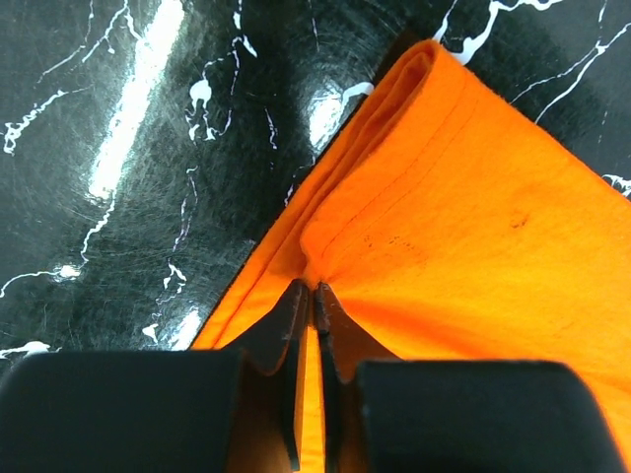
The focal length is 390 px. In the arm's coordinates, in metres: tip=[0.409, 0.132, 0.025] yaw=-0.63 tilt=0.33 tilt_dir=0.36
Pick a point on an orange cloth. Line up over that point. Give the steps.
Orange cloth: pixel (458, 234)
Where the gripper would land: (312, 289)
Error right in the image ≈ 0.057 m
Error up in the image ≈ 0.020 m
Image right, in the arm's axes = (cos(yaw), sin(yaw)) = (cos(-0.63), sin(-0.63)) = (0.808, -0.589)
Image up, in the arm's axes = (-sin(yaw), cos(yaw)) = (0.589, 0.808)
Move = error right * image right + error up * image up = 0.057 * (0.808, -0.589) + 0.020 * (0.589, 0.808) = (0.058, -0.017) m
Goal = tip + move = (0.409, 0.132) + (0.058, -0.017) = (0.467, 0.115) m
Distance to move = sqrt(0.058^2 + (-0.017)^2) = 0.060 m
Lined up before moving (within 0.02 m)? 0.060 >= 0.02, so no
